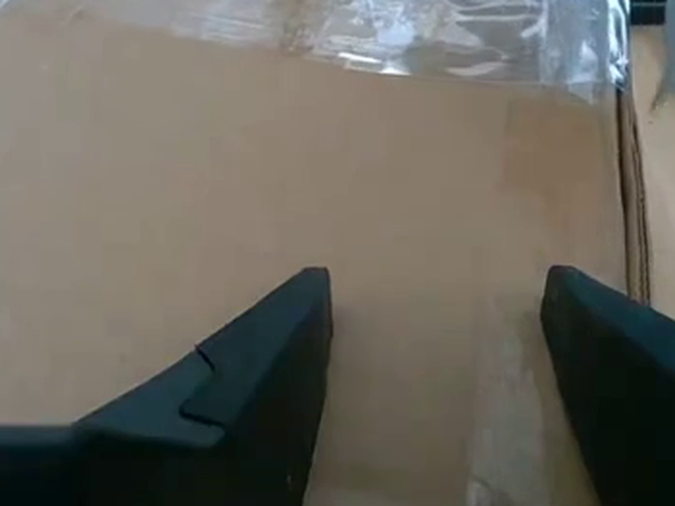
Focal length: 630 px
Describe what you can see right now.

I see a flat brown cardboard surface filling most of the view, with shiny clear plastic or tape across the top. Two dark gripper fingers reach in from the bottom, one on the left and one on the right.

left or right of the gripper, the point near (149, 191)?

left

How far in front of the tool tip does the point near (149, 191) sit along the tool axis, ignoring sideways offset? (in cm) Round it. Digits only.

3

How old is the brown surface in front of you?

I can't tell its age from a photo.

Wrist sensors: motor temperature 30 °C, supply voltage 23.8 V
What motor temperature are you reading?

30 °C

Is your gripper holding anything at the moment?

Nothing that I can see.

